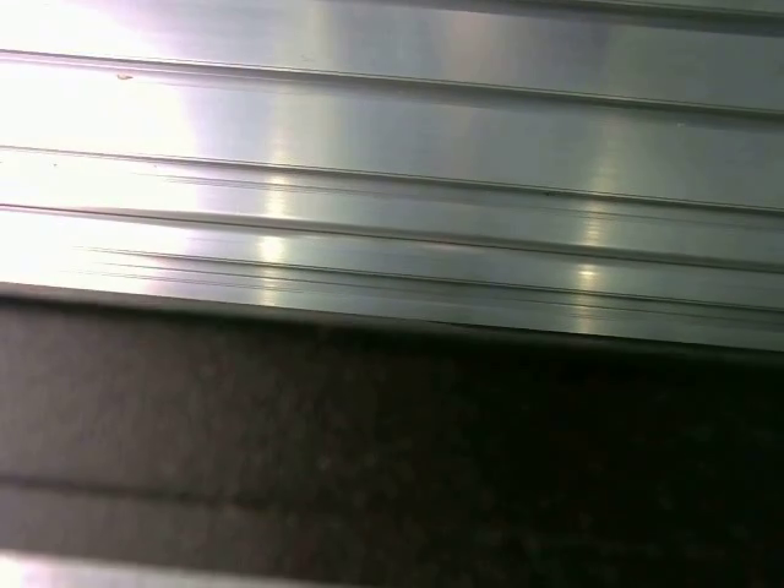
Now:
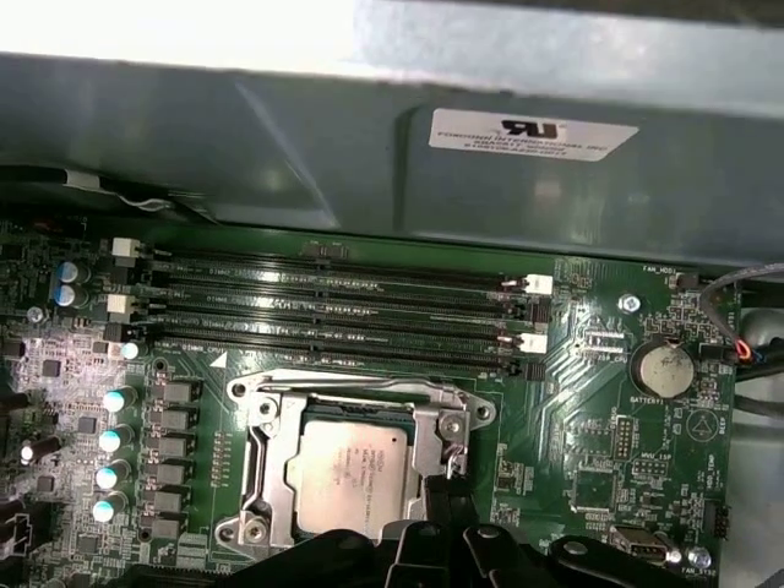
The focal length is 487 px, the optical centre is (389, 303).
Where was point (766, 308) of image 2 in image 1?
out of view
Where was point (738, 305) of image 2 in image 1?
out of view
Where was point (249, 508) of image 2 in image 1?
out of view
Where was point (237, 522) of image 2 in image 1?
out of view
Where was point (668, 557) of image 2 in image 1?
out of view
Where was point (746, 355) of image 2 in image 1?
out of view
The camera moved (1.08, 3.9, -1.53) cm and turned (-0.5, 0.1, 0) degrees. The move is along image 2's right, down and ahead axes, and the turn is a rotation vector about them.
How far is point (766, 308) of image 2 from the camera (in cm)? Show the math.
Same point in image 1: out of view, so can't triangulate
Estimated depth: about 20.1 cm
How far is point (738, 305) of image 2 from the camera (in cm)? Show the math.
Same point in image 1: out of view, so can't triangulate
Estimated depth: about 18.5 cm
